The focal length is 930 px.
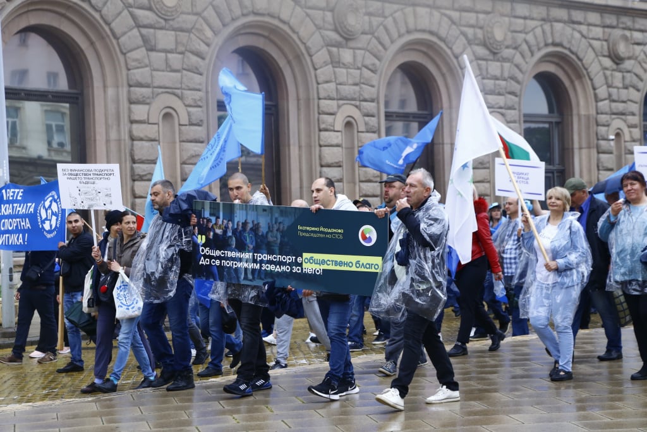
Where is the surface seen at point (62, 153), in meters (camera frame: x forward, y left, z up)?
(16.84, 4.75, 1.14)

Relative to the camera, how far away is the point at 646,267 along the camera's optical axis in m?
8.08

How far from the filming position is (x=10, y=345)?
12055 millimetres

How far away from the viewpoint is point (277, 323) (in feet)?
31.1

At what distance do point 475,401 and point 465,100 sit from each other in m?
2.87

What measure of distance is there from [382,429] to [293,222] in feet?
6.92

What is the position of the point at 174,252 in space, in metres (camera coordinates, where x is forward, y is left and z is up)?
(8.12, 1.31, -0.32)

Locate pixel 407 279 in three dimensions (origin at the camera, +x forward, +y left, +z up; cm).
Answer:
(715, -65, -49)

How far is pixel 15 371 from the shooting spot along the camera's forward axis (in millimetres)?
10094

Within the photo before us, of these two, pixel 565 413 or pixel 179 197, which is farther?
pixel 179 197

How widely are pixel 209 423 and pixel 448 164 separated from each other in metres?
15.5

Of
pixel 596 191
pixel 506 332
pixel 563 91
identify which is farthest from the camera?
pixel 563 91

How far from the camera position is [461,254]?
8.56 metres

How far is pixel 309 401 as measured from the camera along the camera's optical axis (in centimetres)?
742

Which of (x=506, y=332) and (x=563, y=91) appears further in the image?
(x=563, y=91)

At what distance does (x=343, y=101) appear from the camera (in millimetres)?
19266

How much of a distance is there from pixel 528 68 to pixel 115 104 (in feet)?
34.2

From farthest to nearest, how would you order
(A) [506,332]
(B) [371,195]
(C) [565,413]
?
(B) [371,195]
(A) [506,332]
(C) [565,413]

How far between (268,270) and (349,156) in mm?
11821

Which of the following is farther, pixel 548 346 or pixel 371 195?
pixel 371 195

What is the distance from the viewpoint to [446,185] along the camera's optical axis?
21406mm

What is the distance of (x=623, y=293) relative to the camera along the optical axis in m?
8.48

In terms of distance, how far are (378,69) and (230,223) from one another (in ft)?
40.7
